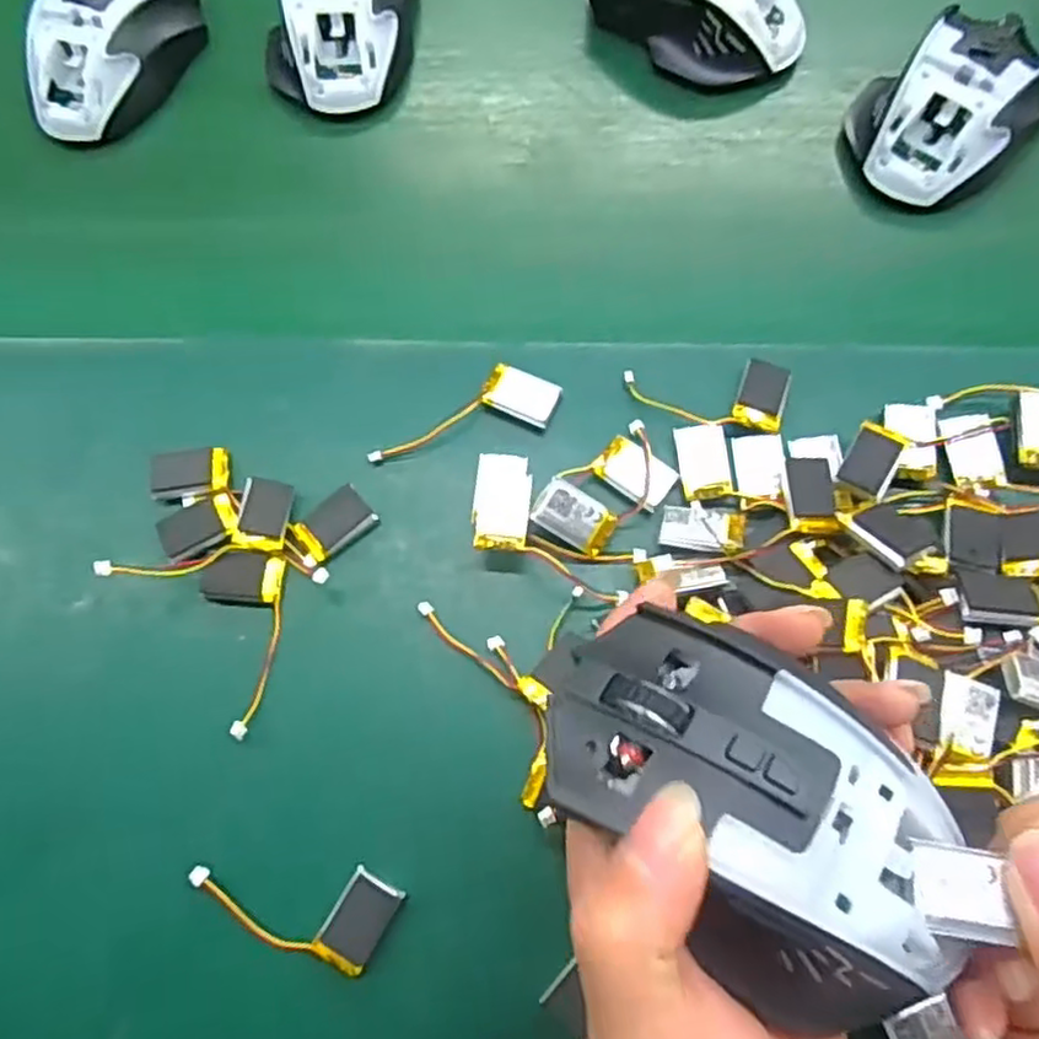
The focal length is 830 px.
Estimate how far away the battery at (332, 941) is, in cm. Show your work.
Edges: (193, 866), (383, 939)
True span: about 7.3 cm
Apparent span = sqrt((383 - 193)^2 + (939 - 866)^2) = 204 px
Distance from the camera = focal length * true span / apparent span = 830 * 7.3 / 204 = 29.7 cm
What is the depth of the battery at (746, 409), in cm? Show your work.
Edges: (623, 376), (787, 398)
True span: about 7.1 cm
Apparent span = sqrt((787 - 623)^2 + (398 - 376)^2) = 165 px
Distance from the camera = focal length * true span / apparent span = 830 * 7.1 / 165 = 35.7 cm
